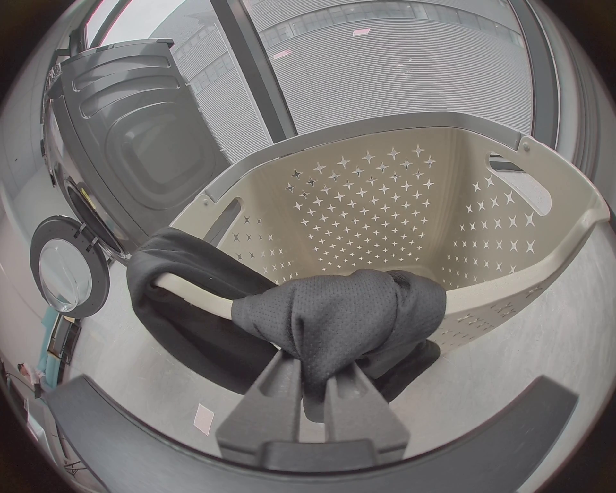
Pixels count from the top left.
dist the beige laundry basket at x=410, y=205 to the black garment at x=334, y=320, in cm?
Approximately 28.6 centimeters.
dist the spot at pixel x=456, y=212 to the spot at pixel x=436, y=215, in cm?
Approximately 4.0 centimeters.
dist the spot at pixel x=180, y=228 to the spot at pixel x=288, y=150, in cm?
Approximately 19.2 centimeters.
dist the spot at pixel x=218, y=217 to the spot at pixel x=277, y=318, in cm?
Approximately 18.2 centimeters.
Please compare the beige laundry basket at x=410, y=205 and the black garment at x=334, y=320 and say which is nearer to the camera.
The black garment.
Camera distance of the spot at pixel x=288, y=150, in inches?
Approximately 9.6 inches.
